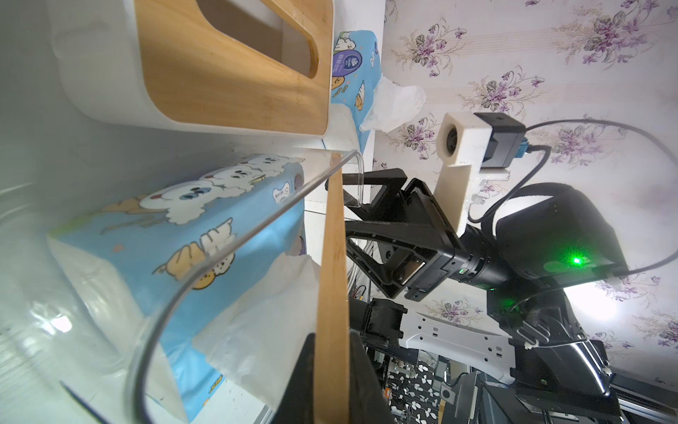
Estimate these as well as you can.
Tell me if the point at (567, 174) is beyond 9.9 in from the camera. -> Yep
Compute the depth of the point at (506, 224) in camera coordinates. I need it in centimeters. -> 22.4
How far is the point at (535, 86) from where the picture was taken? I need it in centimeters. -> 58.7
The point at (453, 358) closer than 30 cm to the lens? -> Nope
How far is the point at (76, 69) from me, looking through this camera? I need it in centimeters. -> 10.2
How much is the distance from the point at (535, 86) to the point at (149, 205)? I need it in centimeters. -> 80.4
